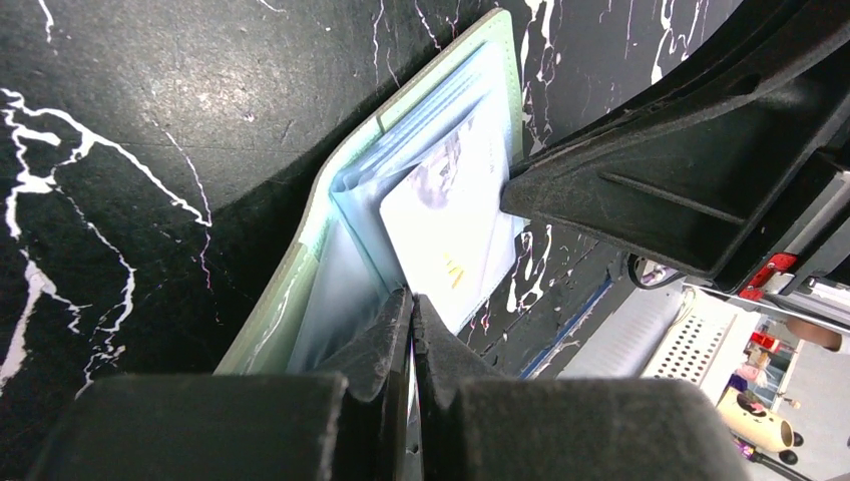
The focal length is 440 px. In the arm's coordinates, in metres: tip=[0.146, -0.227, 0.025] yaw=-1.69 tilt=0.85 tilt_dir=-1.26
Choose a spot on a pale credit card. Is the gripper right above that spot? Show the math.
Pale credit card: at (451, 225)
Going straight down, the gripper lands at: (386, 281)
Gap right in the picture ~ 0.018 m
Gap up in the picture ~ 0.021 m
Picture right, in the arm's axes = (cos(yaw), sin(yaw)) = (cos(-1.69), sin(-1.69)) = (-0.119, -0.993)
Picture up, in the arm's axes = (-sin(yaw), cos(yaw)) = (0.993, -0.119)
Move = gap right * picture right + gap up * picture up = 0.018 * (-0.119, -0.993) + 0.021 * (0.993, -0.119) = (0.019, -0.020) m
Goal = tip + move = (0.146, -0.227) + (0.019, -0.020) = (0.165, -0.247) m
Length of the move = sqrt(0.019**2 + (-0.020)**2) = 0.028 m
Lined up (within 0.02 m)? 0.028 >= 0.02, so no
